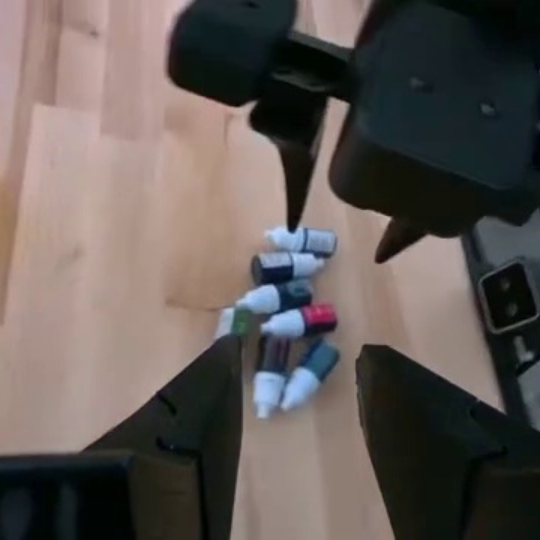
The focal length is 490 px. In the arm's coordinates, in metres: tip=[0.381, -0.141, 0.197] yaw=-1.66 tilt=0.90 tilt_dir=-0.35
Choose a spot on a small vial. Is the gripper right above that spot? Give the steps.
Small vial: pixel (312, 320)
Going straight down, the gripper lands at: (180, 468)
Gap right in the image ~ 0.070 m
Gap up in the image ~ 0.086 m
Image right, in the arm's axes = (cos(yaw), sin(yaw)) = (cos(-1.66), sin(-1.66)) = (-0.089, -0.996)
Image up, in the arm's axes = (-sin(yaw), cos(yaw)) = (0.996, -0.089)
Move = gap right * image right + gap up * image up = 0.070 * (-0.089, -0.996) + 0.086 * (0.996, -0.089) = (0.079, -0.077) m
New position = tip + move = (0.381, -0.141) + (0.079, -0.077) = (0.460, -0.218) m
Distance to move = sqrt(0.079**2 + (-0.077)**2) = 0.110 m
Lined up (within 0.02 m)? 0.110 >= 0.02, so no
